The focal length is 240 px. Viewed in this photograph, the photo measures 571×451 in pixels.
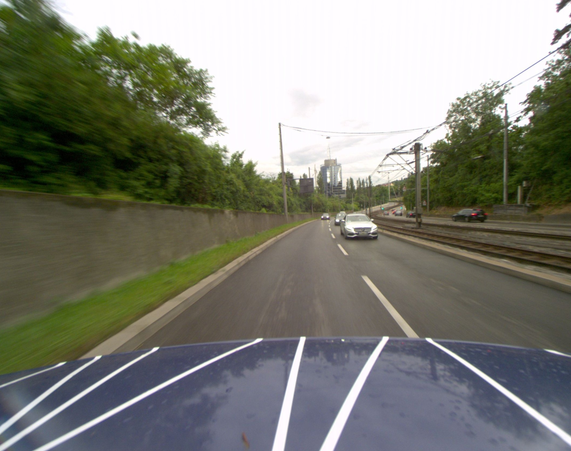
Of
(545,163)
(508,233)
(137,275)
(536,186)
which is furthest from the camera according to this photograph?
(536,186)

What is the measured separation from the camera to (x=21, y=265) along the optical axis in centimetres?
340

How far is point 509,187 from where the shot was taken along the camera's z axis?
81.7ft

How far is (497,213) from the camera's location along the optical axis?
25.4 metres

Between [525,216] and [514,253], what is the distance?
62.8ft

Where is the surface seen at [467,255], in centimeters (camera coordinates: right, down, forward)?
(621, 101, 794)

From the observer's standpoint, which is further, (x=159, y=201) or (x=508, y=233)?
(x=508, y=233)

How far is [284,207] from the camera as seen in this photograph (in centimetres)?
3288

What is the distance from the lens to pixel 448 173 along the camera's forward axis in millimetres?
40984

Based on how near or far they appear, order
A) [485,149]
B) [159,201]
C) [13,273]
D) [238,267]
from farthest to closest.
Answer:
[485,149]
[159,201]
[238,267]
[13,273]

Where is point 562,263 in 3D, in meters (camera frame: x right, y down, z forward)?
(8.43, 1.16, 6.88)

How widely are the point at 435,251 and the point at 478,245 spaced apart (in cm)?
375

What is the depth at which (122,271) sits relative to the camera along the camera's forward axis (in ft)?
16.4

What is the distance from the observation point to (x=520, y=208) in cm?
2222

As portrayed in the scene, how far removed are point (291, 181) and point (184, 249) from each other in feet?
133

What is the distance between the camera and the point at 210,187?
1307cm

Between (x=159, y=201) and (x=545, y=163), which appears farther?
(x=545, y=163)

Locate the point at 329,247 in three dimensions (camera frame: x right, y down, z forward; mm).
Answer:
(2083, 1019, 11285)

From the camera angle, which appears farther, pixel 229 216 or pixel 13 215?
pixel 229 216

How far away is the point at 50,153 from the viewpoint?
5227 mm

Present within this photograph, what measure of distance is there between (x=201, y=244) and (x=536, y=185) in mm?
33333

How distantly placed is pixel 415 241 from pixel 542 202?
20.3 meters

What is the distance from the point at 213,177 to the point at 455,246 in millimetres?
12054
